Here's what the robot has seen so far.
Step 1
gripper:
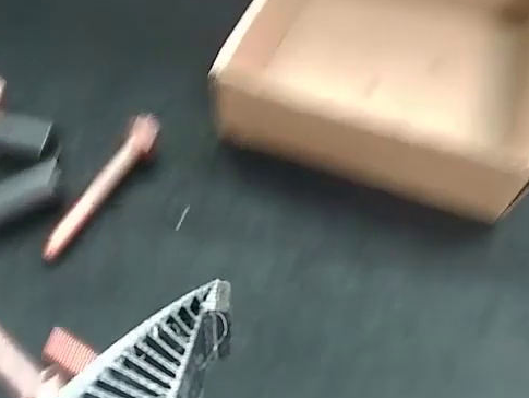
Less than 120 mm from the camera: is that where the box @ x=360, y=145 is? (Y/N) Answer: N
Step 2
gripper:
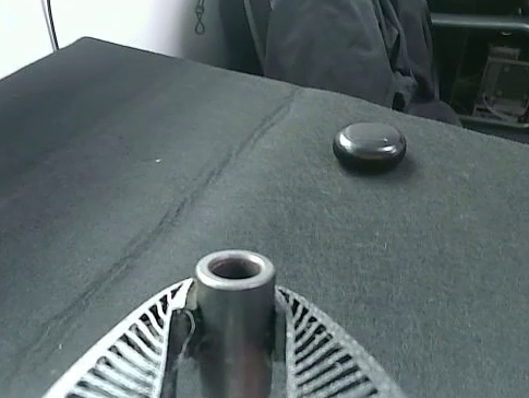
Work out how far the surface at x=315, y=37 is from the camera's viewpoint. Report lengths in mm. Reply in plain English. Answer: In this image, the depth of the surface at x=315, y=37 is roughly 812 mm.
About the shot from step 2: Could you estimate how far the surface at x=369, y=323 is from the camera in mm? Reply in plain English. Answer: The distance from the camera to the surface at x=369, y=323 comes out to 289 mm.
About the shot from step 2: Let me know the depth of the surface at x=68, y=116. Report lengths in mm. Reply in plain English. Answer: The range from the camera to the surface at x=68, y=116 is 484 mm.
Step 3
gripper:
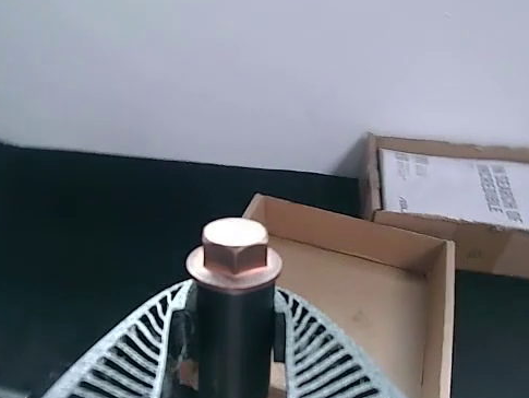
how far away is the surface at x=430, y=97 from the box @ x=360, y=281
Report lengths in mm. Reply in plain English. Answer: Measured point to point, the box @ x=360, y=281 and the surface at x=430, y=97 are 179 mm apart.
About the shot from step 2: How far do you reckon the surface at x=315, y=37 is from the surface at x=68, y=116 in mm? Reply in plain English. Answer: The surface at x=315, y=37 and the surface at x=68, y=116 are 463 mm apart.
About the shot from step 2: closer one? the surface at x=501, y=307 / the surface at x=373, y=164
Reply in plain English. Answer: For the surface at x=501, y=307 versus the surface at x=373, y=164, closer to the camera is the surface at x=501, y=307.
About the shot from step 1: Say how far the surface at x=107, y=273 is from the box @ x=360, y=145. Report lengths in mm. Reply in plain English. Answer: The actual distance between the surface at x=107, y=273 and the box @ x=360, y=145 is close to 137 mm.
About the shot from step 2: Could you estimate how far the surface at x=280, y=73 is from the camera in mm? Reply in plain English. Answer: Relative to the camera, the surface at x=280, y=73 sits at a depth of 864 mm.
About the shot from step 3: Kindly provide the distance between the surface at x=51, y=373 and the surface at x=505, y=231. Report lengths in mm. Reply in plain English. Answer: A string stretched from the surface at x=51, y=373 to the surface at x=505, y=231 would measure 342 mm.
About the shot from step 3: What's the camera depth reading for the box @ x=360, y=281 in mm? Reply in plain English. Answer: Measured from the camera, the box @ x=360, y=281 is 393 mm away.
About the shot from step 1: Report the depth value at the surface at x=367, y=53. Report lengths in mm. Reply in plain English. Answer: Along the camera's viewing axis, the surface at x=367, y=53 is 323 mm out.
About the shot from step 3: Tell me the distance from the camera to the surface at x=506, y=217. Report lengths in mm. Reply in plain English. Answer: Seen from the camera, the surface at x=506, y=217 lies at a depth of 407 mm.
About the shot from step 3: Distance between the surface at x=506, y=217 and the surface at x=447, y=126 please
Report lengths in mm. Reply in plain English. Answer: As the crow flies, the surface at x=506, y=217 to the surface at x=447, y=126 is 102 mm.
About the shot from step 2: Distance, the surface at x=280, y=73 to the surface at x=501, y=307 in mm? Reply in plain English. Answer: The Euclidean distance from the surface at x=280, y=73 to the surface at x=501, y=307 measures 647 mm.
